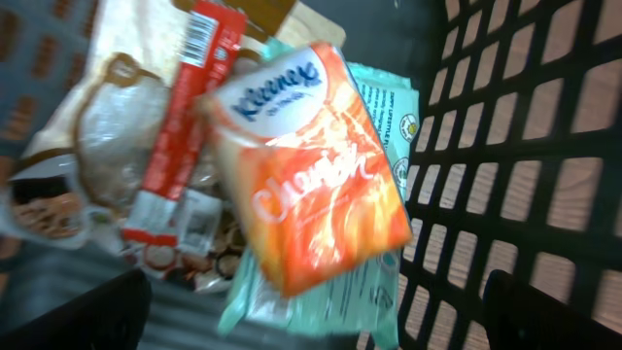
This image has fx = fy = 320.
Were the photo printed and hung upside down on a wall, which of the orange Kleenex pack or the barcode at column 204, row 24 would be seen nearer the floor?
the barcode

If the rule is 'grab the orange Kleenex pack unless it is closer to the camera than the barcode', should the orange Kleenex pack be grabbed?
no

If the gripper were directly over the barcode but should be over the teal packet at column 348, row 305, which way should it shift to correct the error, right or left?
right

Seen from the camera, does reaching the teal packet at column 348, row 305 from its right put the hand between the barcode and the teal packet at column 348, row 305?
no

